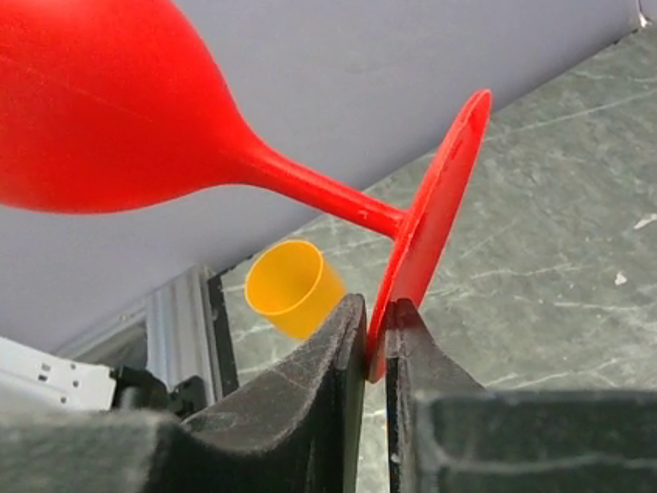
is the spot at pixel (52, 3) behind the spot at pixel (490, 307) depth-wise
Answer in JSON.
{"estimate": false}

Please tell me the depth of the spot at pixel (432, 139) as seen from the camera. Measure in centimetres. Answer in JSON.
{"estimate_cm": 86.5}

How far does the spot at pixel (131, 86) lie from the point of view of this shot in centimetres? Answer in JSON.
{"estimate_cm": 15.6}

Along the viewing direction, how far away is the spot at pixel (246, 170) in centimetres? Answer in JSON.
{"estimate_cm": 16.6}

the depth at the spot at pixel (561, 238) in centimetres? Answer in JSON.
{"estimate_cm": 64.7}

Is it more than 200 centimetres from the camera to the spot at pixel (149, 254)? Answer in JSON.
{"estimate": false}

